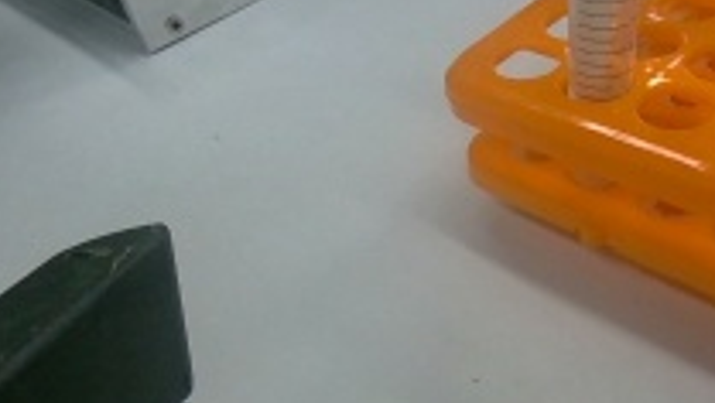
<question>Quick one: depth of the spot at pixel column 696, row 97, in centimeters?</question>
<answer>It's roughly 16.9 centimeters from the lens.</answer>
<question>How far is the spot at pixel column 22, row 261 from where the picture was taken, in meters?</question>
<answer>0.265 meters, roughly.</answer>
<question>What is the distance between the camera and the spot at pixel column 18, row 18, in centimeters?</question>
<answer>Estimated at 43.0 centimeters.</answer>
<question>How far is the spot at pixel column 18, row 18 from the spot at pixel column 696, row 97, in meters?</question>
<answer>My estimate is 0.371 meters.</answer>
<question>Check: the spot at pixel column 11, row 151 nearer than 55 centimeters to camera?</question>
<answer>yes</answer>
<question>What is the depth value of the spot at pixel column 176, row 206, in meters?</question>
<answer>About 0.269 meters.</answer>
